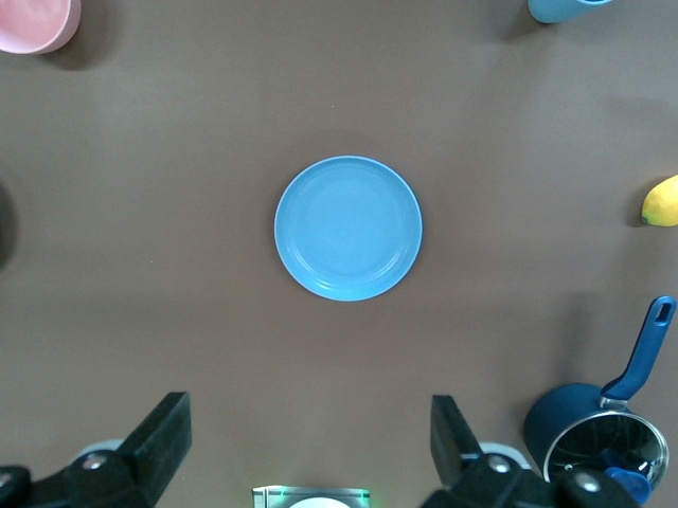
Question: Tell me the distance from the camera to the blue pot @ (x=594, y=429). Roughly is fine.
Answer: roughly 56 cm

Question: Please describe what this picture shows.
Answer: The picture shows a grey-brown surface seen from above, with a blue plate near the middle, several other items towards the edges, and black gripper parts along the bottom.

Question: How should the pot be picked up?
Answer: By its long handle

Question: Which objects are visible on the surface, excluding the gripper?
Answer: Plate, pot, yellow fruit, pink container, blue container, partly visible metallic item

